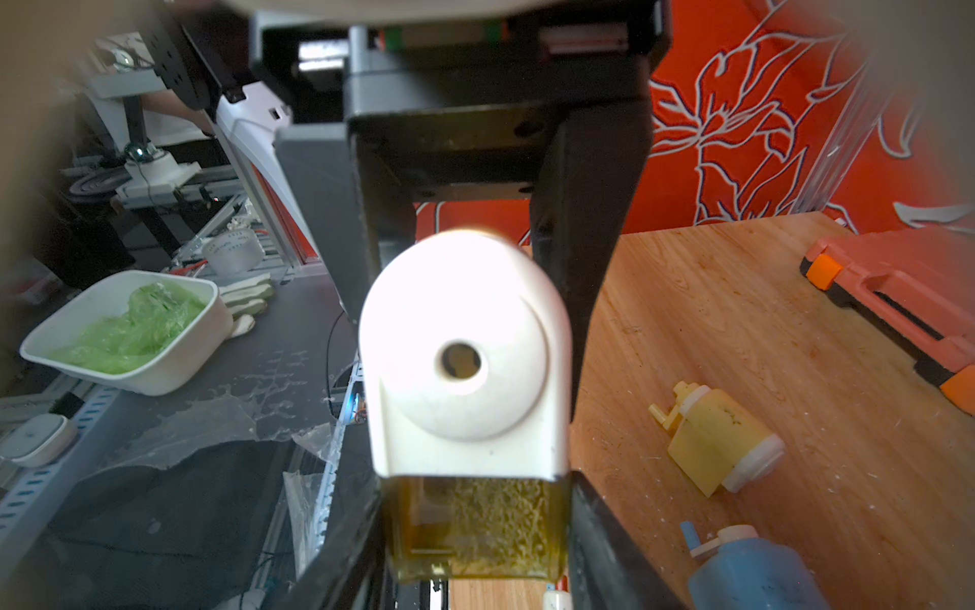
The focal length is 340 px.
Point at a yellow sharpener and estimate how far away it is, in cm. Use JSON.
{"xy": [726, 450], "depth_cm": 28.5}
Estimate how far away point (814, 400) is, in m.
0.385
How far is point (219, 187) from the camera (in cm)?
91.6
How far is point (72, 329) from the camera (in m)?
0.492
